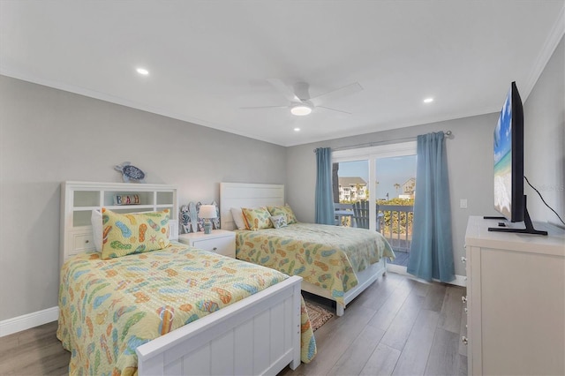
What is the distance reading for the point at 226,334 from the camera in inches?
52.0

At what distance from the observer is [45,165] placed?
236 centimetres

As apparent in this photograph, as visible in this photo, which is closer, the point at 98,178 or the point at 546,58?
the point at 546,58

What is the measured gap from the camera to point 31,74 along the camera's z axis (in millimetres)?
2240

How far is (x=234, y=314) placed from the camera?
1329 mm

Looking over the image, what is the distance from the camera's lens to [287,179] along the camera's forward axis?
5336 mm

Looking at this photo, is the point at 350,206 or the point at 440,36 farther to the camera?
the point at 350,206

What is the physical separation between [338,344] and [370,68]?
247cm

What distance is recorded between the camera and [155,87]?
2516 mm

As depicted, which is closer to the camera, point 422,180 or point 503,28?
point 503,28

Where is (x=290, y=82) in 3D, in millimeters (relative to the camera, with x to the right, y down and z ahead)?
(84, -1051, 2322)

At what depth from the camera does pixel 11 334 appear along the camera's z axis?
7.11ft

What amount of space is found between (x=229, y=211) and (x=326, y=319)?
7.68 feet

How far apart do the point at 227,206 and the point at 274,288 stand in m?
2.59

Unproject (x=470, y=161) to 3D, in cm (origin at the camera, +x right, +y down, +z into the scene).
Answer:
(261, -37, 323)

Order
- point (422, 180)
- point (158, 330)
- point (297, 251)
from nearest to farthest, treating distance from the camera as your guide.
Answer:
point (158, 330) → point (297, 251) → point (422, 180)

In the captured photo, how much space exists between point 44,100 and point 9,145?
54 cm

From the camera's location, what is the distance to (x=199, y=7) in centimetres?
144

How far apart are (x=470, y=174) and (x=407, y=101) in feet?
4.70

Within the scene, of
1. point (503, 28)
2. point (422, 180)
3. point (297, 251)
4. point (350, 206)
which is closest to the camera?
point (503, 28)

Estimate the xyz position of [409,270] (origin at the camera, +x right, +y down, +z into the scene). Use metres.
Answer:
(1.96, 1.28, 3.61)

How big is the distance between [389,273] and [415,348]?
6.44ft

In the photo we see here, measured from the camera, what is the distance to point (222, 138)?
4.04 meters
